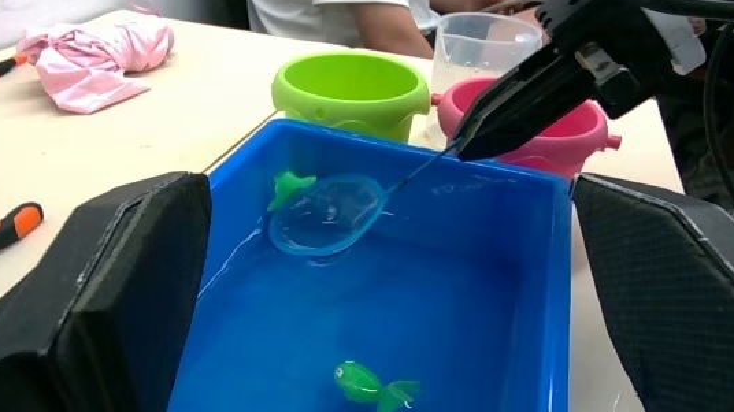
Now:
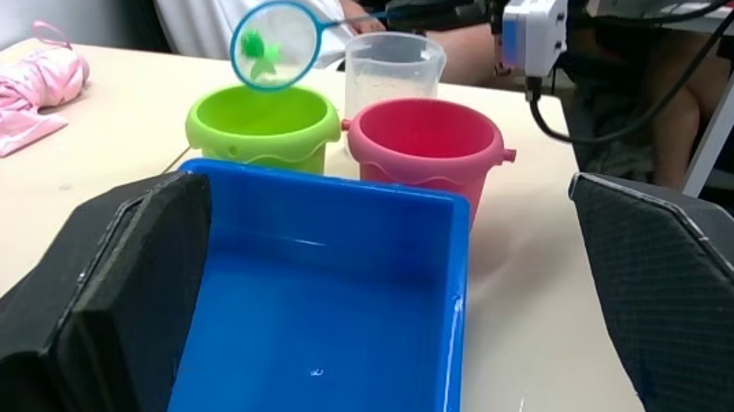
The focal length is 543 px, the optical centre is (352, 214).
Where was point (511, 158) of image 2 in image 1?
[615, 144]
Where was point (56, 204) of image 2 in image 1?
[135, 161]
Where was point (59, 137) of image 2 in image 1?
[141, 100]
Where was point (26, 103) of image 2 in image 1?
[114, 65]
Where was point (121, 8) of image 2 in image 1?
out of view
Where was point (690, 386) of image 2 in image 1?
on the gripper
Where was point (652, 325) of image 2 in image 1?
on the gripper
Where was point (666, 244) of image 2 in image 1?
on the gripper
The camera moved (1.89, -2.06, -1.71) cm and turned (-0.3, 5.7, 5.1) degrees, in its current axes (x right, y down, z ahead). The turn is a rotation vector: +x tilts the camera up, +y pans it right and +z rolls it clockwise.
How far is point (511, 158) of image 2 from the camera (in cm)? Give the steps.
Same point in image 1: (615, 144)
Lens distortion: small
With the camera's turn undone = (615, 144) rotated by (0.3, -5.7, -5.1) degrees = (544, 124)
Parallax in y = 124 - 158 = -34 px
Pixels from centre = 124 - 214 = -90 px
Depth = (focal length * move down - pixels from centre * move ahead) / parallax = (543 * (-2.06) - (-90) * (-1.71)) / (-34) = (-1118.58 - 153.9) / (-34) = -1272.48 / (-34) = 37.4 cm
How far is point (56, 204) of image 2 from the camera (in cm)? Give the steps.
Same point in image 1: (135, 161)
Lens distortion: small
With the camera's turn undone = (135, 161) rotated by (0.3, -5.7, -5.1) degrees = (65, 178)
Parallax in y = 178 - 204 = -26 px
Pixels from centre = 178 - 214 = -36 px
Depth = (focal length * move down - pixels from centre * move ahead) / parallax = (543 * (-2.06) - (-36) * (-1.71)) / (-26) = (-1118.58 - 61.56) / (-26) = -1180.14 / (-26) = 45.4 cm
